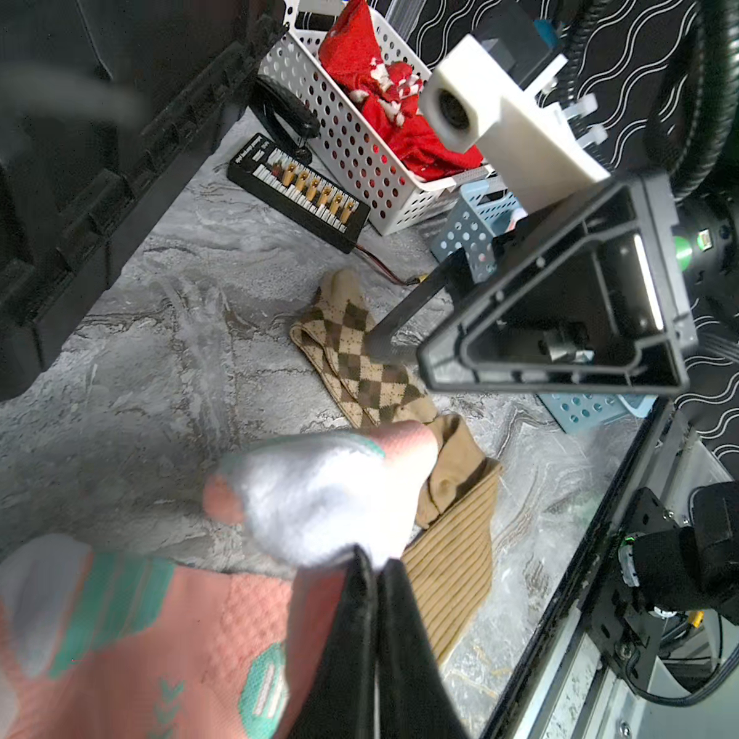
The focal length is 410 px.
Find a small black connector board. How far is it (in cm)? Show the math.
Pixel: (285, 183)
Edge pixels: (239, 152), (360, 231)
Apparent span = √((360 − 239)² + (231 − 152)²) = 145 px
Real span ≈ 14.1 cm
Depth = focal length × real span ÷ apparent span = 410 × 14.1 ÷ 145 = 39.9 cm
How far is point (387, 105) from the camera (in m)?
0.449
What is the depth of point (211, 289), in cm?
34.5
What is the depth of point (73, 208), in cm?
19.9
